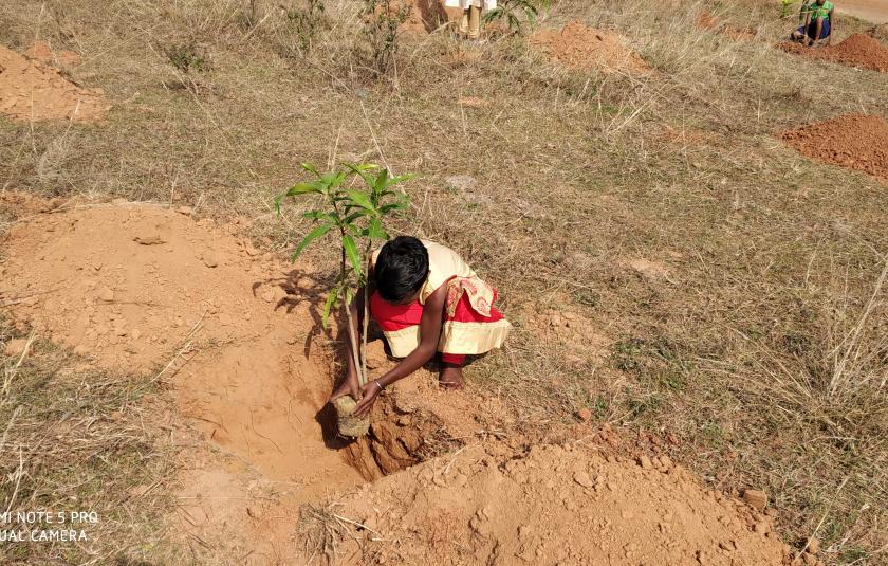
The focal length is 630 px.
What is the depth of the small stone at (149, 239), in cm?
274.6
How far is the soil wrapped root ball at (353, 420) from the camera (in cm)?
229.7
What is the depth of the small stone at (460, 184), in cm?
387.3
